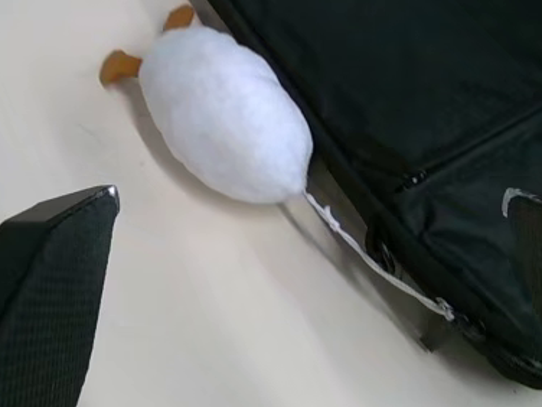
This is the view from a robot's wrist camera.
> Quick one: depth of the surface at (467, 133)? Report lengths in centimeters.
The surface at (467, 133) sits about 24.8 cm away.
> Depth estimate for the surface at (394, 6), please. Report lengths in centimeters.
It's roughly 29.2 cm from the lens.
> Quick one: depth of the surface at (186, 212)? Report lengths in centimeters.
The depth is 26.4 cm.
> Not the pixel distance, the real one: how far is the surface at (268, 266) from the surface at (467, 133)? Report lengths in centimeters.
approx 10.5 cm
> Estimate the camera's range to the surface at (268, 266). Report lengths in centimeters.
Roughly 25.5 cm.
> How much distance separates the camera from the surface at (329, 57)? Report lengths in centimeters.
Around 26.8 cm.
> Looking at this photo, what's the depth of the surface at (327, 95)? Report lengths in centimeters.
That's 25.6 cm.
